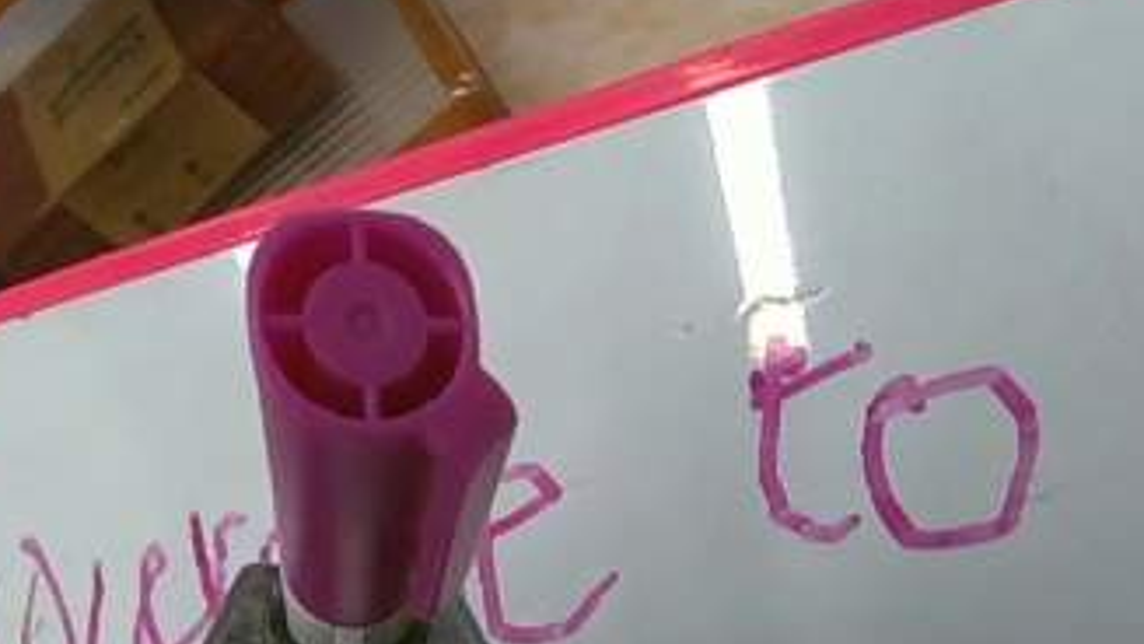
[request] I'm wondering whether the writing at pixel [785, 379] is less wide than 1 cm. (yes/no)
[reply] No
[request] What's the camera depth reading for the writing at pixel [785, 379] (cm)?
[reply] I'd estimate 18.0 cm.
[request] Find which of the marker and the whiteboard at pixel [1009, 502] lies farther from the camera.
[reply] I'd go with the whiteboard.
